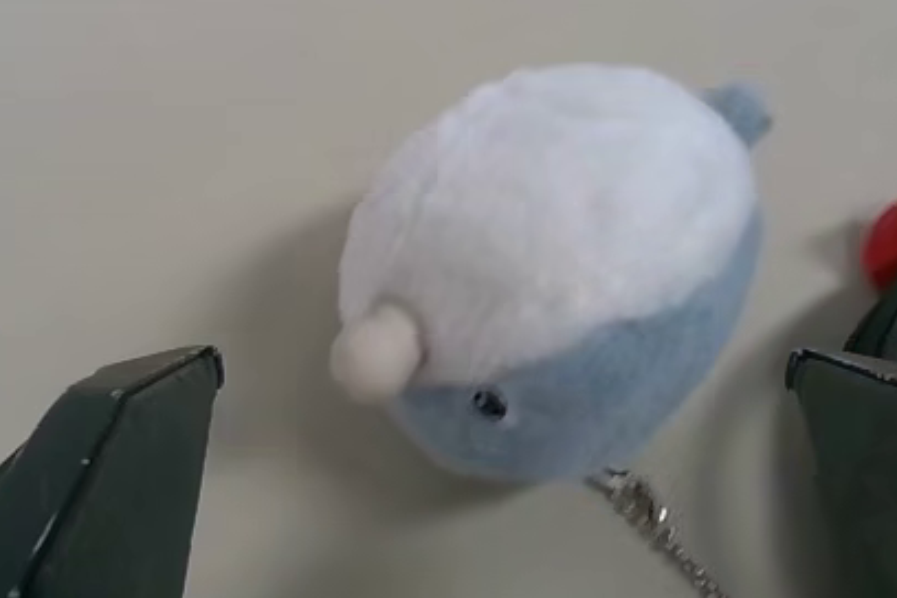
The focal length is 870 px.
For the soft plush toy @ x=548, y=264, the width is 6.5 cm.
